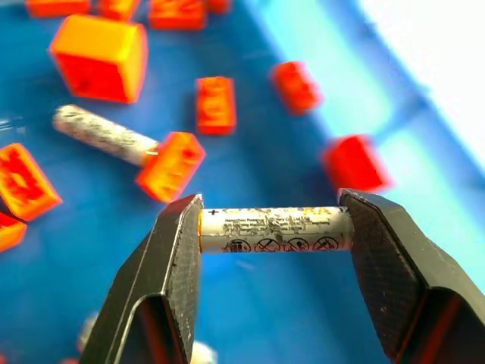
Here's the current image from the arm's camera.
| depth to the silver-grey AA battery at (305, 229) | 9.1 cm. |
| the silver-grey AA battery at (305, 229) breadth | 1.3 cm. |
| the silver-grey AA battery at (305, 229) size along longest axis | 4.7 cm. |
